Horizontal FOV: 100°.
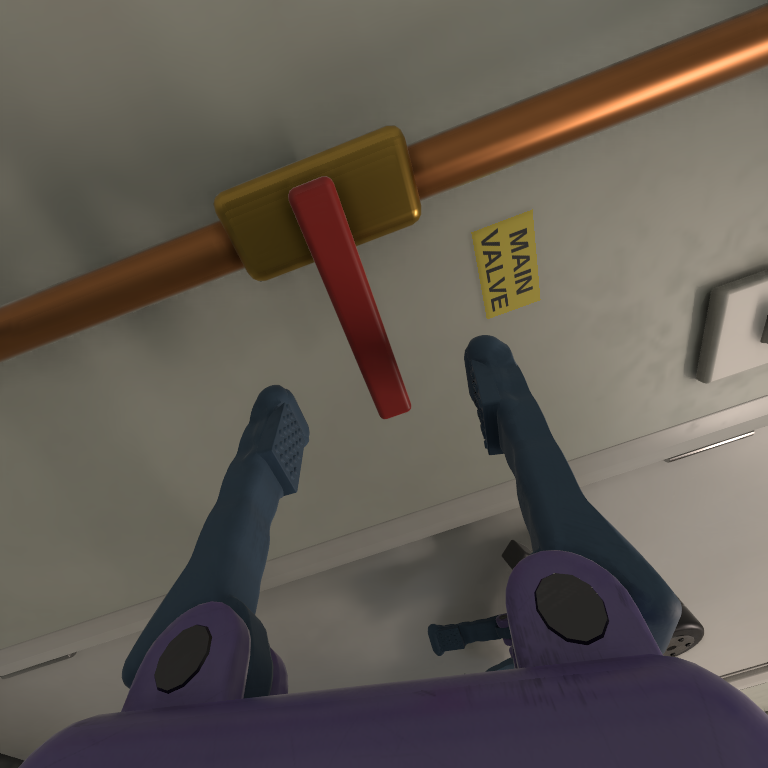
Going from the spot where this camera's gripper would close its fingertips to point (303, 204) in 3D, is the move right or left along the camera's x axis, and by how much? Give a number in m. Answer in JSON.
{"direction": "left", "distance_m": 0.025}

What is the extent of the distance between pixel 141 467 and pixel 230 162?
0.762 ft

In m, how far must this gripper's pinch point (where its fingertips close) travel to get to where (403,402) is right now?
0.015

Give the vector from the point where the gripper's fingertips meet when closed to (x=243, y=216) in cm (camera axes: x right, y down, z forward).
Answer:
(-5.4, -6.9, -1.1)

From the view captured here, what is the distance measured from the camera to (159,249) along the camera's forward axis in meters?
0.138

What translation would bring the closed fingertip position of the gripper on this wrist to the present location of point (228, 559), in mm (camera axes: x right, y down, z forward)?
(-35, 37, -61)

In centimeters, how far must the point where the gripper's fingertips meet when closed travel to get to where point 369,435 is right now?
13.9

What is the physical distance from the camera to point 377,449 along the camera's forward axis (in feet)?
0.908

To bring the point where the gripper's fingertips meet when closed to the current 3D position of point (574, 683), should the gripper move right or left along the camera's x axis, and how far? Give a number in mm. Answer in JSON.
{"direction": "right", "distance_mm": 21}

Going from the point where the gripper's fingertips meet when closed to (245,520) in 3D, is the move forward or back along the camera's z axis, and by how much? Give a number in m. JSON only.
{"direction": "back", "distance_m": 0.051}

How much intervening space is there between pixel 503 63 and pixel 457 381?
0.186 meters

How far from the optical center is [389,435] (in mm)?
271

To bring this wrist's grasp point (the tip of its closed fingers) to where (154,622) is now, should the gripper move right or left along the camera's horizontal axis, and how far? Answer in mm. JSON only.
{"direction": "left", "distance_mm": 45}

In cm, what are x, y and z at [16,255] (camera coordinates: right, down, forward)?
(-20.7, -7.2, 18.1)

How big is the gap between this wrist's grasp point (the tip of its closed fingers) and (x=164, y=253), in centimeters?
11.0

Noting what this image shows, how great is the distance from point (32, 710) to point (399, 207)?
2.542ft

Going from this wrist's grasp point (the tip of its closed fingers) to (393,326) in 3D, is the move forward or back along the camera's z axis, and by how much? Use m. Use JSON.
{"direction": "forward", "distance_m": 0.091}

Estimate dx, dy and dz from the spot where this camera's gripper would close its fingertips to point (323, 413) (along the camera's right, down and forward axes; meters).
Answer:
(-0.047, 0.020, 0.118)

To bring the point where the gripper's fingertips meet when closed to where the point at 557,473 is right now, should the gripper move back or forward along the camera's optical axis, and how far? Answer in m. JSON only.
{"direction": "back", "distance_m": 0.066}

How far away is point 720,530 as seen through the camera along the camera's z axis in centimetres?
43.2
